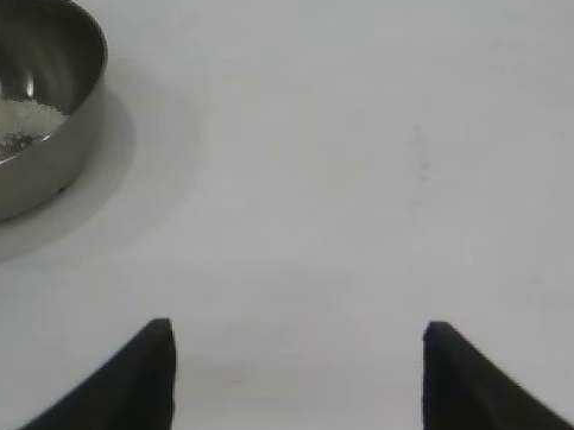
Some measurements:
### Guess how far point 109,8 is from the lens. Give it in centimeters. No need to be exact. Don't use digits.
sixty-three centimetres

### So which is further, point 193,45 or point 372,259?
point 193,45

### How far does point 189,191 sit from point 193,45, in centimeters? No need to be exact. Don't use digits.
nineteen centimetres

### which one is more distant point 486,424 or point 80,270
point 80,270

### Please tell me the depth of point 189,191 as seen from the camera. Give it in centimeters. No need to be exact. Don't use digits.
forty-six centimetres

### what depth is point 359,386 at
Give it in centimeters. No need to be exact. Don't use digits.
thirty-six centimetres

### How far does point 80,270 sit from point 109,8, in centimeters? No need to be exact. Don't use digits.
thirty-three centimetres

